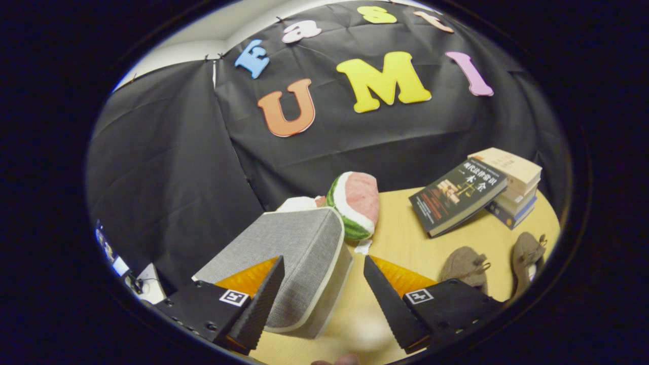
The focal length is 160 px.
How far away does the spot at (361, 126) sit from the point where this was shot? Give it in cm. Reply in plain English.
In camera coordinates, the spot at (361, 126) has a depth of 67.3 centimetres.
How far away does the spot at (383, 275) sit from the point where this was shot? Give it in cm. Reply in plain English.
In camera coordinates, the spot at (383, 275) has a depth of 10.2 centimetres.
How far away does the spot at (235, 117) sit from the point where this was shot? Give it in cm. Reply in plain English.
In camera coordinates, the spot at (235, 117) has a depth of 81.2 centimetres.
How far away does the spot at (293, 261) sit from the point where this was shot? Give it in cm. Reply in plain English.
In camera coordinates, the spot at (293, 261) has a depth of 19.0 centimetres.
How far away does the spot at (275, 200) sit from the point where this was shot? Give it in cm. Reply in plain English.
In camera coordinates, the spot at (275, 200) has a depth of 100.1 centimetres.
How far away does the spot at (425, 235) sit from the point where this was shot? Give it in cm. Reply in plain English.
In camera coordinates, the spot at (425, 235) has a depth of 34.2 centimetres.
